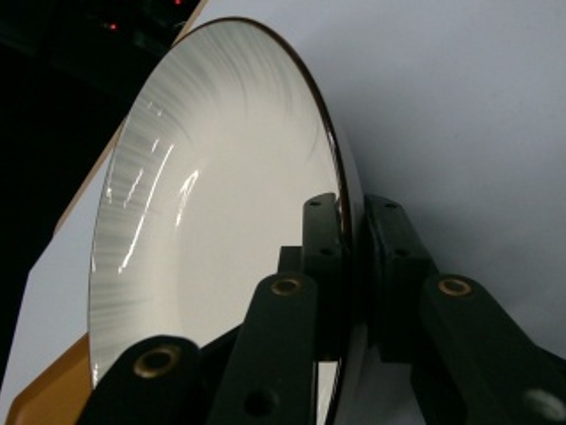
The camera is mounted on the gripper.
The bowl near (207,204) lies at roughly 188 millimeters from the camera.
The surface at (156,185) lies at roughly 205 millimeters from the camera.
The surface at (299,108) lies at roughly 138 millimeters from the camera.
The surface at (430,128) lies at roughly 117 millimeters from the camera.
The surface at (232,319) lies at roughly 159 millimeters from the camera.
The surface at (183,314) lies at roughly 187 millimeters from the camera.
